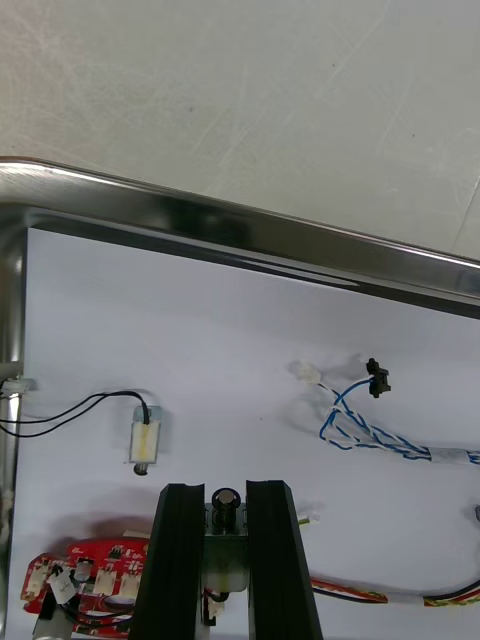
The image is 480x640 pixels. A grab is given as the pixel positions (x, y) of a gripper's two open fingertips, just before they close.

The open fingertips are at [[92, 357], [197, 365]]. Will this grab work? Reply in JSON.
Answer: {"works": false, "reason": "misses"}

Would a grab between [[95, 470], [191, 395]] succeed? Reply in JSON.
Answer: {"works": true}

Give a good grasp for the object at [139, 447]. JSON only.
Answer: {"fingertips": [[101, 433], [188, 426]]}

